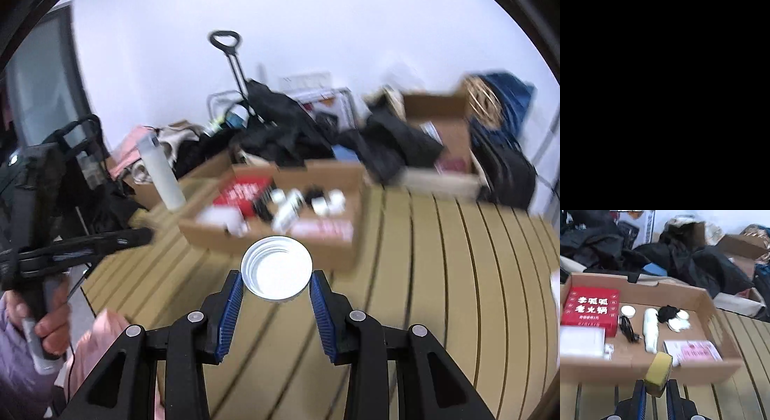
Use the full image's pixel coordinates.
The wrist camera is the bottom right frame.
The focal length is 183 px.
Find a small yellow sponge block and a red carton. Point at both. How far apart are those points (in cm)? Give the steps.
Small yellow sponge block: pixel (658, 370), depth ~ 11.7 cm
Red carton: pixel (591, 311), depth ~ 32.1 cm
Offset in the image plane ~ 13.8 cm
Depth offset = 32.1 - 11.7 = 20.4 cm
Straight-line distance = sqrt(offset in the image plane**2 + depth offset**2) = sqrt(13.8**2 + 20.4**2) = 24.6 cm
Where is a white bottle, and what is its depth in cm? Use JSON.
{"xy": [651, 330], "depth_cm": 33.9}
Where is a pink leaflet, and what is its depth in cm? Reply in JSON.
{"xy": [694, 351], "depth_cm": 33.7}
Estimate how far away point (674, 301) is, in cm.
42.1
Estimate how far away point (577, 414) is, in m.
0.229
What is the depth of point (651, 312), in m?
0.364
